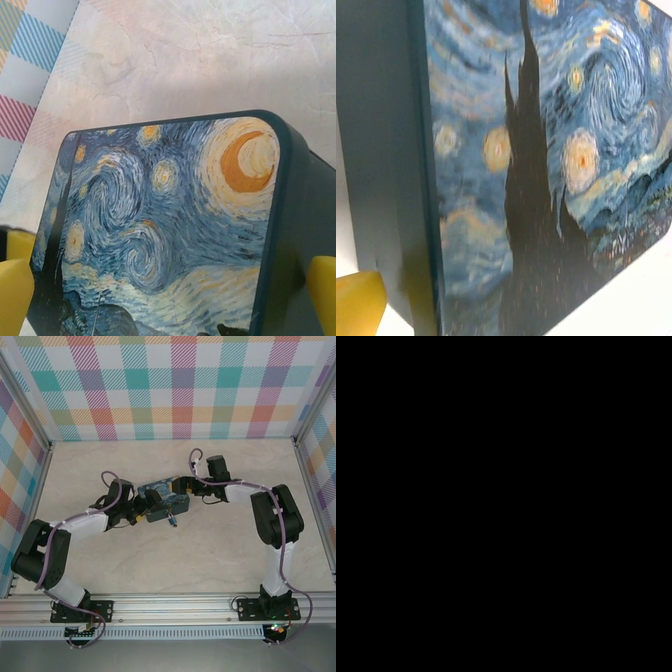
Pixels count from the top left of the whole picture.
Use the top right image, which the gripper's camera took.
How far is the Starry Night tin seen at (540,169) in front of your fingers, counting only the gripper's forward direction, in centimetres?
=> About 1.4 centimetres.
